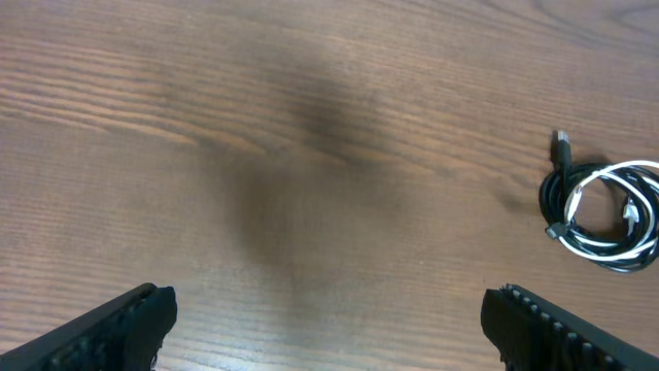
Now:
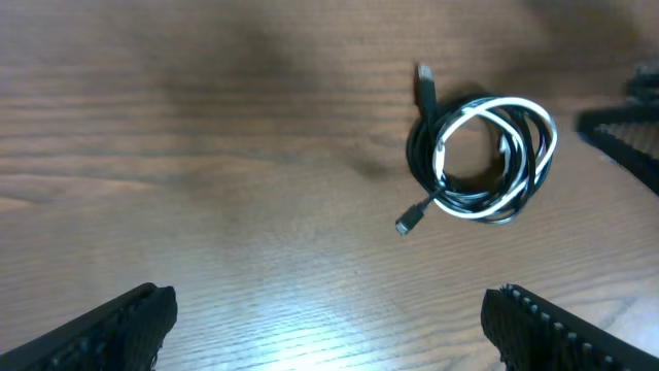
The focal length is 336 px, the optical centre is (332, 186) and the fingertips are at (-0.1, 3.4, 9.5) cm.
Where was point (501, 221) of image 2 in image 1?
[624, 270]
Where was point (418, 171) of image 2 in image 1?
[549, 211]
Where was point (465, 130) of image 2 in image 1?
[593, 192]
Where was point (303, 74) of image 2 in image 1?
[466, 116]
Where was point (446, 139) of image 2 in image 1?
[580, 189]
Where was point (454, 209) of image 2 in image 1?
[579, 249]
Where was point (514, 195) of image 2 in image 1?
[639, 251]
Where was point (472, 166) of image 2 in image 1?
[596, 223]
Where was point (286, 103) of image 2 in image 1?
[451, 132]
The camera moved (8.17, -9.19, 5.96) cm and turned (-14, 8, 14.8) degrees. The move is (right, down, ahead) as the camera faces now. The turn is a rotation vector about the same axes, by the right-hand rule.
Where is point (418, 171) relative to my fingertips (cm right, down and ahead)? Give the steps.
Same point in image 1: (549, 211)
Lens distortion: small
Without the rotation = (549, 211) rotated by (14, -8, -14.8) degrees = (482, 82)
Shift in y = 82 - 171 = -89 px
Pixels from centre = 82 - 186 = -104 px
Depth = (focal length * move down - pixels from centre * move ahead) / shift = (336 * (-9.19) - (-104) * 5.96) / (-89) = (-3087.84 - (-619.84)) / (-89) = -2468 / (-89) = 27.7 cm
Right of the camera = (x - centre x) * depth / focal length = (418 - 332) * 27.7 / 336 = 7.1 cm
Down from the camera = (y - centre y) * depth / focal length = (171 - 186) * 27.7 / 336 = -1.2 cm
From the fingertips = (right, down, depth) - fingertips = (7.1, -1.2, 27.7) - (-0.1, 3.4, 9.5) = (7.2, -4.6, 18.2) cm
Between the fingers? no
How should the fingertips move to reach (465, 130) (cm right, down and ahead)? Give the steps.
Same point in image 1: (593, 192)
Lens distortion: small
Without the rotation = (593, 192) rotated by (14, -8, -14.8) degrees = (518, 54)
Shift in y = 54 - 130 = -76 px
Pixels from centre = 54 - 186 = -132 px
Depth = (focal length * move down - pixels from centre * move ahead) / shift = (336 * (-9.19) - (-132) * 5.96) / (-76) = (-3087.84 - (-786.72)) / (-76) = -2301.12 / (-76) = 30.3 cm
Right of the camera = (x - centre x) * depth / focal length = (465 - 332) * 30.3 / 336 = 12.0 cm
Down from the camera = (y - centre y) * depth / focal length = (130 - 186) * 30.3 / 336 = -5.0 cm
From the fingertips = (right, down, depth) - fingertips = (12.0, -5.0, 30.3) - (-0.1, 3.4, 9.5) = (12.1, -8.4, 20.8) cm
Between the fingers? no
